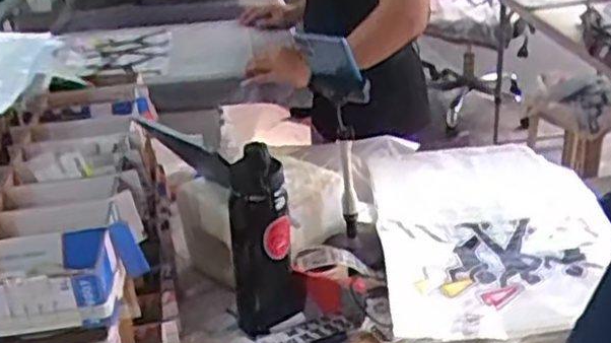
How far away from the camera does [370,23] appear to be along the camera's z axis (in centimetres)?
145.4

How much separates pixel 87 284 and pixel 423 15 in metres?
1.000

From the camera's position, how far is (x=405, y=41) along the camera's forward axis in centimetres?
155.7

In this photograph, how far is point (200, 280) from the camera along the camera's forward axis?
1.173 m

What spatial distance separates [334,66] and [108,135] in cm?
34.4

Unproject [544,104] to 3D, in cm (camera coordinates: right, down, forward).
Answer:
(81.9, -23.1, 254.0)

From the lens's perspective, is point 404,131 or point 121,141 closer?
point 121,141

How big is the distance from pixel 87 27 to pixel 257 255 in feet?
4.027

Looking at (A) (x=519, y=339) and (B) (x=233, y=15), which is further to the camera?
(B) (x=233, y=15)

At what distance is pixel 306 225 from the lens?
1183 mm

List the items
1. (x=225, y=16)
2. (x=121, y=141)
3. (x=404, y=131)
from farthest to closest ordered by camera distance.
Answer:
(x=225, y=16) > (x=404, y=131) > (x=121, y=141)

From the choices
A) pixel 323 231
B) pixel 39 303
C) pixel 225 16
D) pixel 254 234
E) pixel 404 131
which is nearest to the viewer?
pixel 39 303

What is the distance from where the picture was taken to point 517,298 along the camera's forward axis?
108.0 centimetres

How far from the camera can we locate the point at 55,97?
4.077 feet

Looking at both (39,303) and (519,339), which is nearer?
(39,303)

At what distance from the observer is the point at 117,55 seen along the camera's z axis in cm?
182.0

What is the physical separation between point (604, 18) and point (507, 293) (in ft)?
3.799

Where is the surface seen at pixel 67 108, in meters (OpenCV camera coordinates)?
(-0.387, -0.103, 1.251)

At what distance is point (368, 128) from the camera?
5.379ft

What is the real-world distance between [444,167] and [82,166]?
746mm

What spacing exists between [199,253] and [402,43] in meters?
0.632

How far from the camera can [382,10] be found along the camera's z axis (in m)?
1.458

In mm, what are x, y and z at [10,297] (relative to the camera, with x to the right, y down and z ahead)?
(-307, 132, 806)
